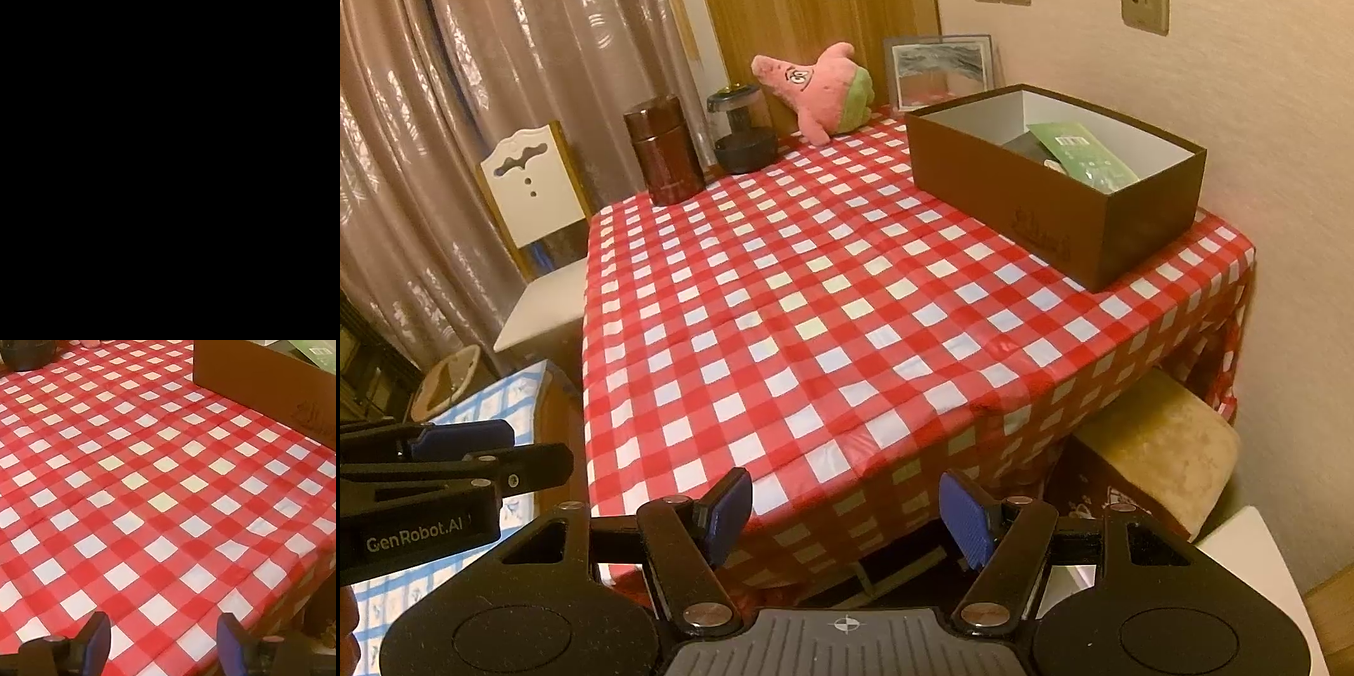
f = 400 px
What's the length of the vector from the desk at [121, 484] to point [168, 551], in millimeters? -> 130 mm
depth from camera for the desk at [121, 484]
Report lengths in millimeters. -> 524 mm
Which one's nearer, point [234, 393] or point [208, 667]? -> point [208, 667]
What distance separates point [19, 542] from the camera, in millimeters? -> 446 mm
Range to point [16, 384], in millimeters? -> 744 mm
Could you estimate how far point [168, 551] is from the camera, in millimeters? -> 441 mm
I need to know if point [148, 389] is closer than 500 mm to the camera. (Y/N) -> N
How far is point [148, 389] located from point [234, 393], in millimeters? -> 158 mm
